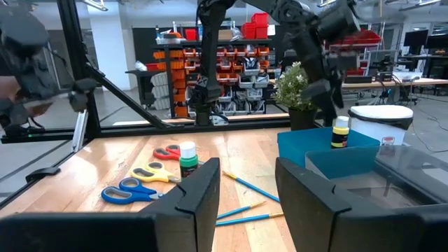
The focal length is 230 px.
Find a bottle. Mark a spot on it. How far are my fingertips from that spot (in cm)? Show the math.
Where the fingertips would meet: pixel (247, 166), depth ≈ 10.9 cm
Bottle: pixel (189, 160), depth ≈ 39.2 cm
Forward = object depth - fingertip depth = 39.2 - 10.9 = 28.3 cm
Right of the fingertips ≈ -7.3 cm
Down from the fingertips ≈ 3.8 cm
Straight-line distance = √(forward² + right² + down²) = √(28.3² + (-7.3)² + 3.8²) = 29.5 cm
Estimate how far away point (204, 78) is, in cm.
70.8
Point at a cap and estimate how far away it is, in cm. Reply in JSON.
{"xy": [187, 145], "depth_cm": 39.1}
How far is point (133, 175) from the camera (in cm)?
48.5
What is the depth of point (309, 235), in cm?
7.3
